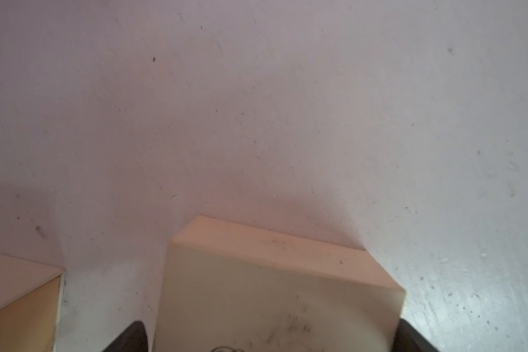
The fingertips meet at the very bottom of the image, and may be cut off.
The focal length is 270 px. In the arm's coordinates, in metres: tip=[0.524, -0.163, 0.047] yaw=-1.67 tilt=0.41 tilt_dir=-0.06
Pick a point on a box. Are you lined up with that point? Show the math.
Box: pixel (279, 309)
Spot straight below the gripper: (264, 339)
Gap right in the image ≈ 0.005 m
Gap up in the image ≈ 0.015 m
Image right, in the arm's axes = (cos(yaw), sin(yaw)) = (cos(-1.67), sin(-1.67)) = (-0.099, -0.995)
Image up, in the arm's axes = (-sin(yaw), cos(yaw)) = (0.995, -0.099)
Move = gap right × image right + gap up × image up = 0.005 × (-0.099, -0.995) + 0.015 × (0.995, -0.099) = (0.014, -0.006) m
Goal = tip + move = (0.524, -0.163) + (0.014, -0.006) = (0.538, -0.169) m
Distance to move = √(0.014² + (-0.006)²) = 0.015 m
Lined up (within 0.02 m)? 0.015 < 0.02, so yes
